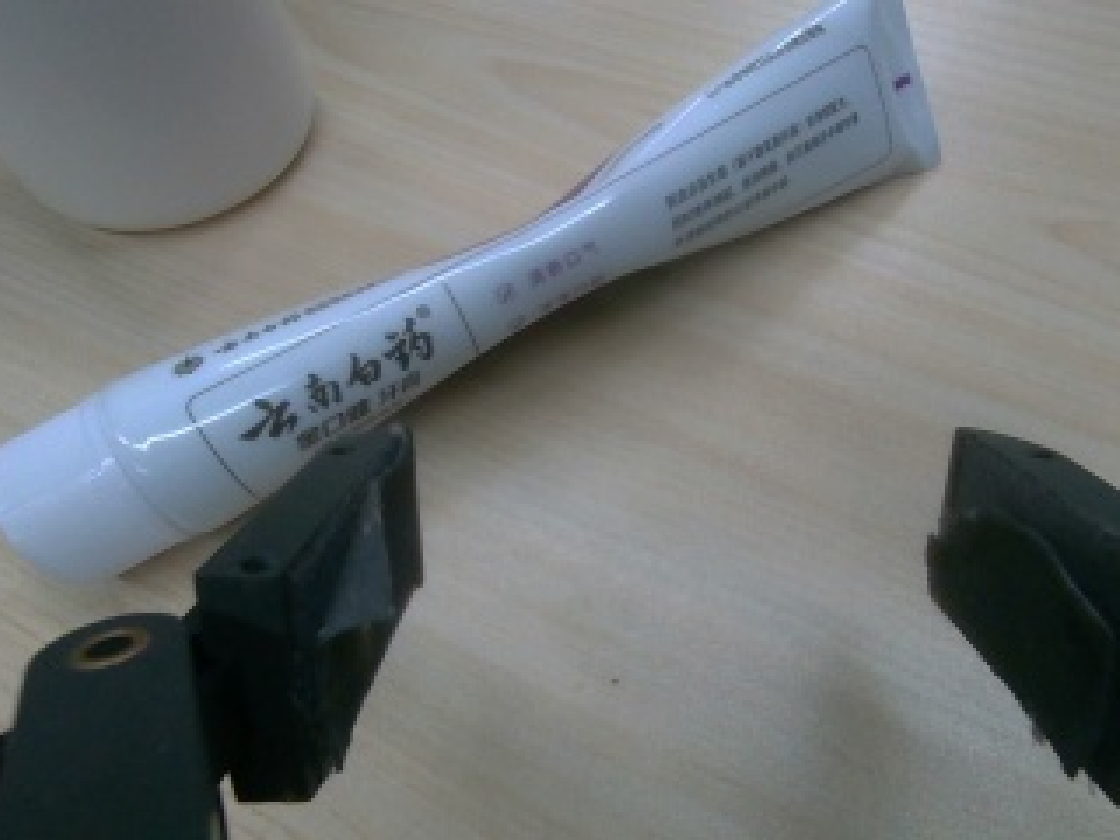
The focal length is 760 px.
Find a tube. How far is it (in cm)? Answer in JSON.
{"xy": [533, 264], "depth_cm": 13.1}
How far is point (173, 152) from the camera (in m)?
0.162
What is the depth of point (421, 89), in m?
0.204
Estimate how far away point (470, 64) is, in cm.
20.9
